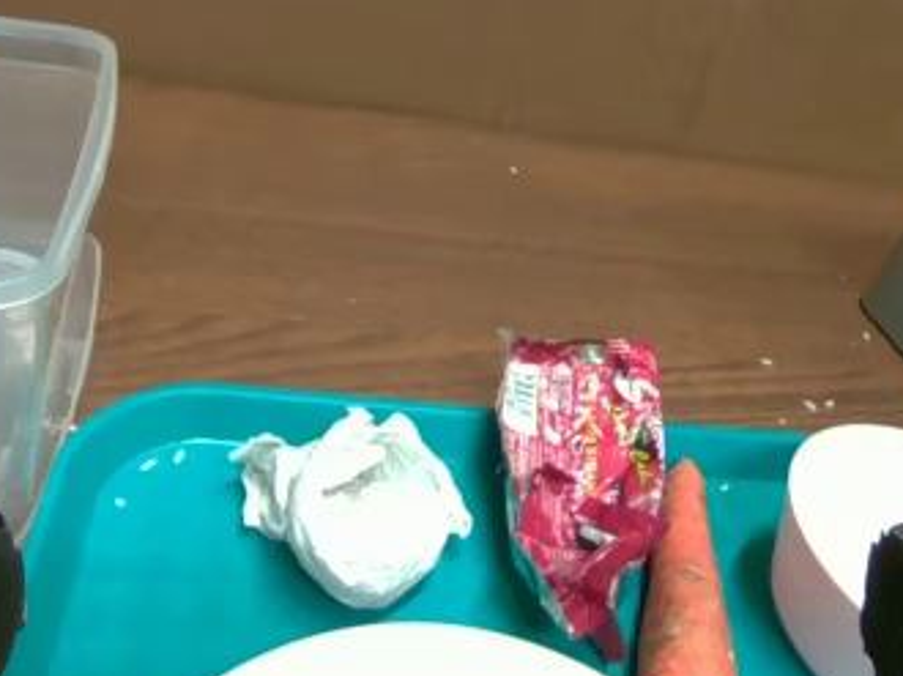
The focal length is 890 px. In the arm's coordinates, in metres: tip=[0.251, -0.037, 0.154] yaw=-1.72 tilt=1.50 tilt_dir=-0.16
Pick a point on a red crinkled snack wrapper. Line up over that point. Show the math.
Red crinkled snack wrapper: at (581, 398)
Going straight down, the gripper lands: below the image
Error right in the image ~ 0.085 m
Error up in the image ~ 0.205 m
Image right, in the arm's axes = (cos(yaw), sin(yaw)) = (cos(-1.72), sin(-1.72)) = (-0.149, -0.989)
Image up, in the arm's axes = (-sin(yaw), cos(yaw)) = (0.989, -0.149)
Move = error right * image right + error up * image up = 0.085 * (-0.149, -0.989) + 0.205 * (0.989, -0.149) = (0.190, -0.115) m
Goal = tip + move = (0.251, -0.037) + (0.190, -0.115) = (0.441, -0.152) m
Distance to move = sqrt(0.190**2 + (-0.115)**2) = 0.222 m
Lined up before the move (within 0.02 m)? 0.222 >= 0.02, so no
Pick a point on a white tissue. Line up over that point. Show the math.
White tissue: at (348, 494)
Going straight down, the gripper lands: below the image
Error right in the image ~ 0.001 m
Error up in the image ~ 0.139 m
Image right, in the arm's axes = (cos(yaw), sin(yaw)) = (cos(-1.72), sin(-1.72)) = (-0.149, -0.989)
Image up, in the arm's axes = (-sin(yaw), cos(yaw)) = (0.989, -0.149)
Move = error right * image right + error up * image up = 0.001 * (-0.149, -0.989) + 0.139 * (0.989, -0.149) = (0.137, -0.022) m
Goal = tip + move = (0.251, -0.037) + (0.137, -0.022) = (0.388, -0.059) m
Distance to move = sqrt(0.137**2 + (-0.022)**2) = 0.139 m
Lined up before the move (within 0.02 m)? 0.139 >= 0.02, so no
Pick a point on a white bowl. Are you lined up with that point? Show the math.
White bowl: at (877, 477)
Going straight down, the gripper lands: below the image
Error right in the image ~ 0.200 m
Error up in the image ~ 0.184 m
Image right, in the arm's axes = (cos(yaw), sin(yaw)) = (cos(-1.72), sin(-1.72)) = (-0.149, -0.989)
Image up, in the arm's axes = (-sin(yaw), cos(yaw)) = (0.989, -0.149)
Move = error right * image right + error up * image up = 0.200 * (-0.149, -0.989) + 0.184 * (0.989, -0.149) = (0.152, -0.225) m
Goal = tip + move = (0.251, -0.037) + (0.152, -0.225) = (0.403, -0.262) m
Distance to move = sqrt(0.152**2 + (-0.225)**2) = 0.272 m
Lined up (within 0.02 m)? 0.272 >= 0.02, so no
